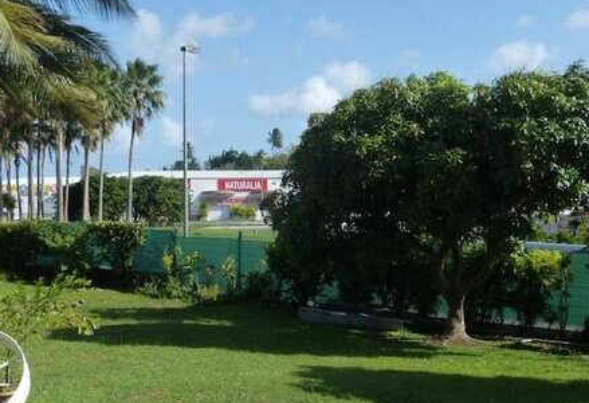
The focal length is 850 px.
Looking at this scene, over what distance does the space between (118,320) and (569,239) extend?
823 centimetres

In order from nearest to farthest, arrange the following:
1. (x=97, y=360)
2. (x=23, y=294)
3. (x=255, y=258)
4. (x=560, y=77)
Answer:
(x=23, y=294) → (x=97, y=360) → (x=560, y=77) → (x=255, y=258)

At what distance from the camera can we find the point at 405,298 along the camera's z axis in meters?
16.5

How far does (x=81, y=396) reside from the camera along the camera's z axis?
826 centimetres

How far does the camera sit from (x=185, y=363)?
10.7 meters

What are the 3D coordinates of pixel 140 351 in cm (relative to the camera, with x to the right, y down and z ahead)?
(-213, 207, 1168)

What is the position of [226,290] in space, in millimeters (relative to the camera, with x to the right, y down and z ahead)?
(-1575, 2053, 19471)

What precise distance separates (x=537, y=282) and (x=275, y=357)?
18.0 feet

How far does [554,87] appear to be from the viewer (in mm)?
12428

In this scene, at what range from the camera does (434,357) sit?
39.8 ft

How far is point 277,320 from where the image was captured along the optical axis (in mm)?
16189

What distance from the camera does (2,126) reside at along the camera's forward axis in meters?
25.8

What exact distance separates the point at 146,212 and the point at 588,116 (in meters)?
60.1

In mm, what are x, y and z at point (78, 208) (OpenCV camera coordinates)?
(-17026, 585, 66586)

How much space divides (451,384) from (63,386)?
4.34 meters

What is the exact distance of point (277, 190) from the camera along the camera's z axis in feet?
52.9

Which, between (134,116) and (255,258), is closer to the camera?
(255,258)

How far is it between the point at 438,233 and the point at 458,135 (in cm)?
154

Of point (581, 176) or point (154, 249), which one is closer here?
point (581, 176)

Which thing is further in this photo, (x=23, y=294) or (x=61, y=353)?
(x=61, y=353)

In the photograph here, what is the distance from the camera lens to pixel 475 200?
1237 centimetres

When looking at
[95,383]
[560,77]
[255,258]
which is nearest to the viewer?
[95,383]

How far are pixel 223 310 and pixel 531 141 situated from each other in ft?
26.4
